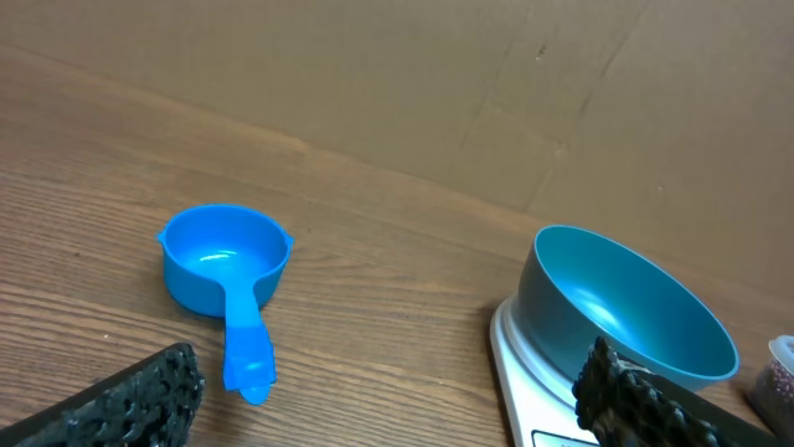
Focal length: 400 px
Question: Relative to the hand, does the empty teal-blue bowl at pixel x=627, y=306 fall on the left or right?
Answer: Confirmed: right.

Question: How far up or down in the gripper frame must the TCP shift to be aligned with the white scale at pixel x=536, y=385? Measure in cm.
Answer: 17.9 cm down in the tool frame.

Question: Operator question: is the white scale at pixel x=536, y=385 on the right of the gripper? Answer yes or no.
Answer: yes

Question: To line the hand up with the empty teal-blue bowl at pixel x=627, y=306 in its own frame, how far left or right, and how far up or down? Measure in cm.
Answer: The gripper should go 22.4 cm right and 17.2 cm down.

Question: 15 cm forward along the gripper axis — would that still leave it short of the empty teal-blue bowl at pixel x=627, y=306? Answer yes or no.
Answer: yes

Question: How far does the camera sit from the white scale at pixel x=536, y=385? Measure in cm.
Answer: Maybe 31.3 cm.

